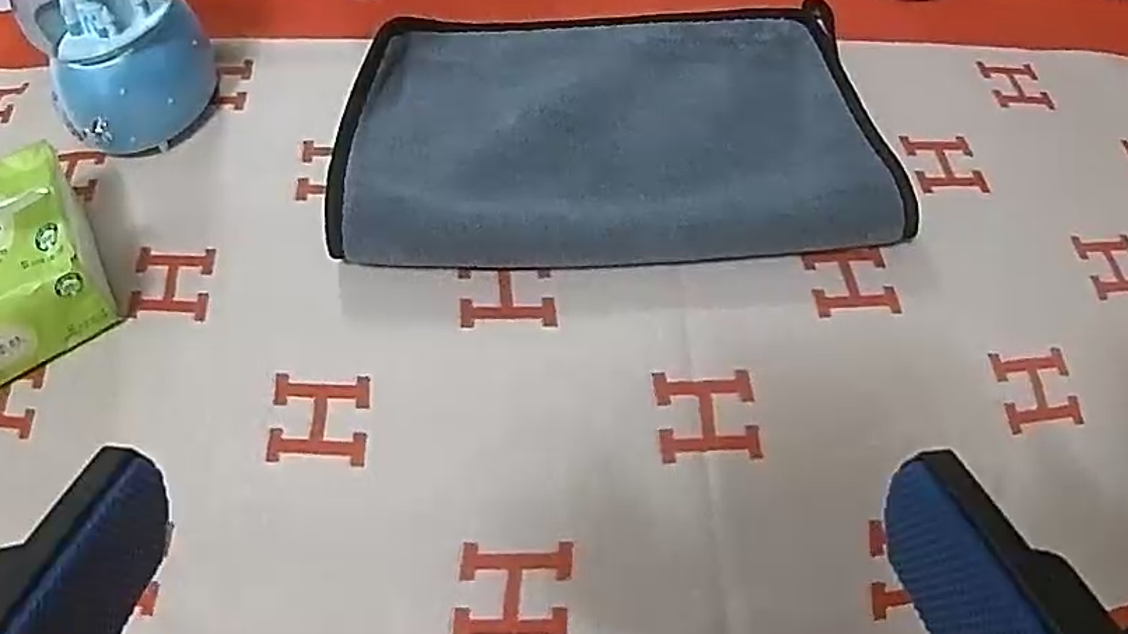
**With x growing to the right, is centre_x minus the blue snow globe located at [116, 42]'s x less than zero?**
no

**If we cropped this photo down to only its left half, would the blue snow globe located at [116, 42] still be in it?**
yes

